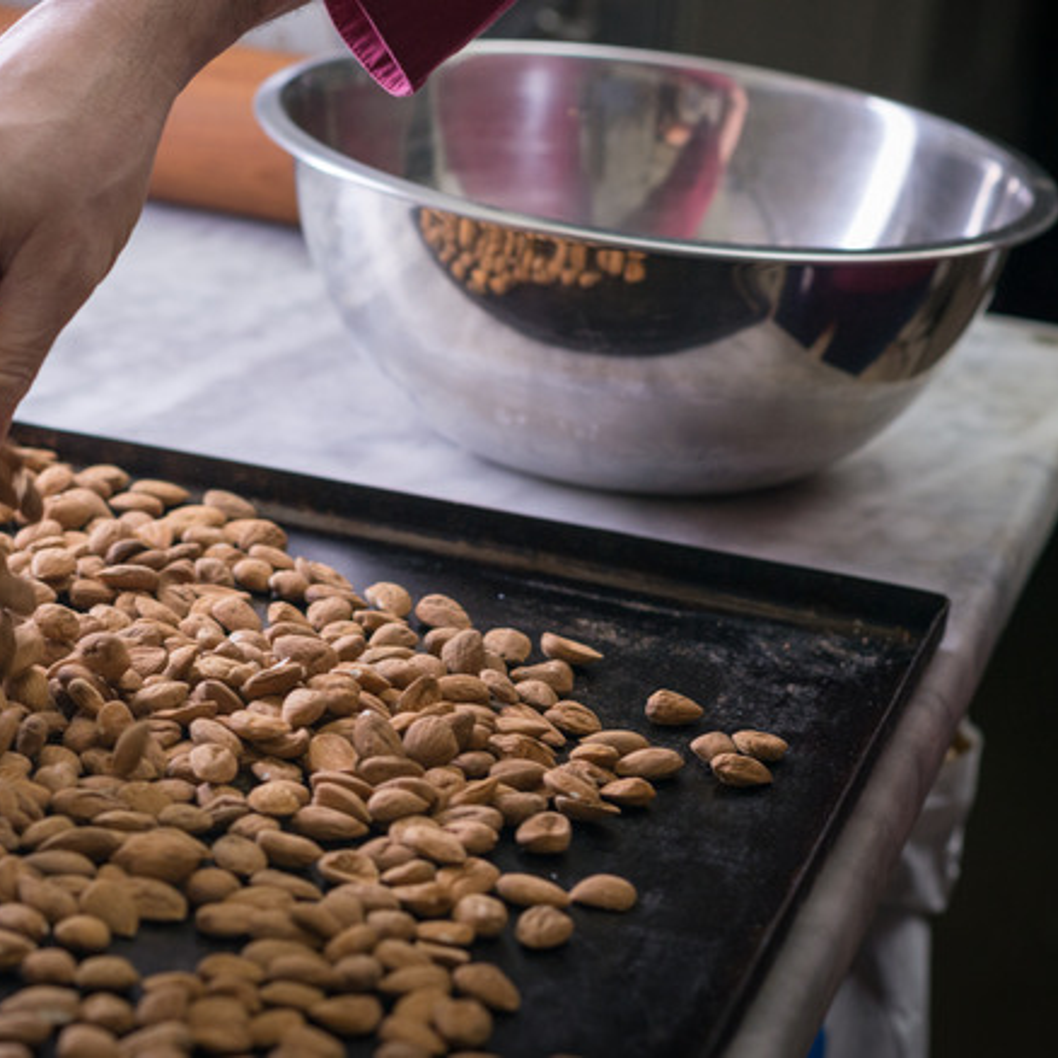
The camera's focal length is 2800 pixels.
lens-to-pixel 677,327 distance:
118.8 cm
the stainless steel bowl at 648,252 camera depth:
116.5 cm
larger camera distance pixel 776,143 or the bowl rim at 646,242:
Pixel 776,143
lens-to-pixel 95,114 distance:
103.9 cm
